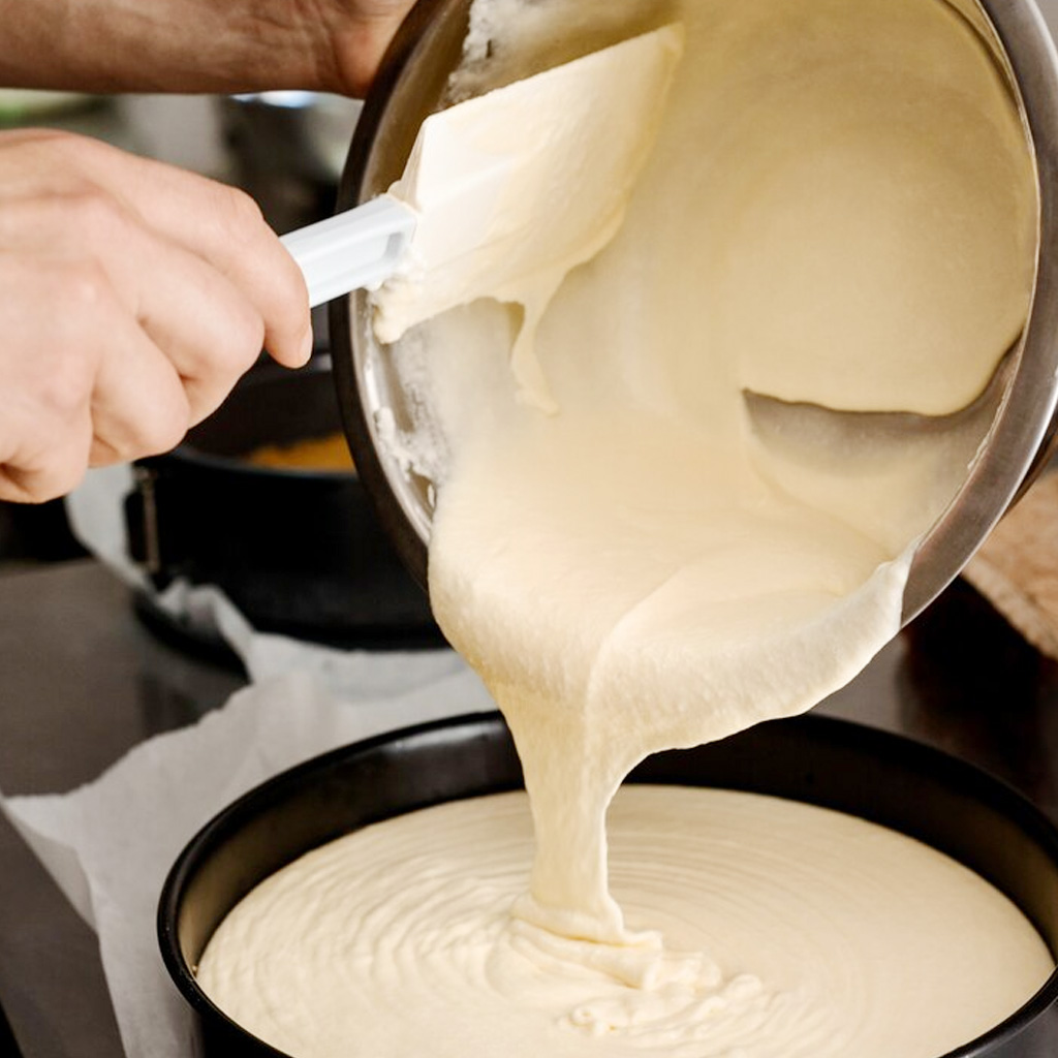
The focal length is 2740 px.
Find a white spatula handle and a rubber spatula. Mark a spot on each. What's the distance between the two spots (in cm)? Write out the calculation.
White spatula handle: pixel (351, 248), depth ≈ 84.0 cm
Rubber spatula: pixel (501, 184), depth ≈ 89.2 cm
Gap in the image plane ≈ 5.3 cm
Depth gap = 89.2 − 84.0 = 5.2 cm
Distance = √(gap in the image plane² + depth gap²) = √(5.3² + 5.2²) = 7.4 cm
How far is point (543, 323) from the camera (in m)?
0.985
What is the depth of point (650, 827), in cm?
108.0
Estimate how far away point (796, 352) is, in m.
0.944
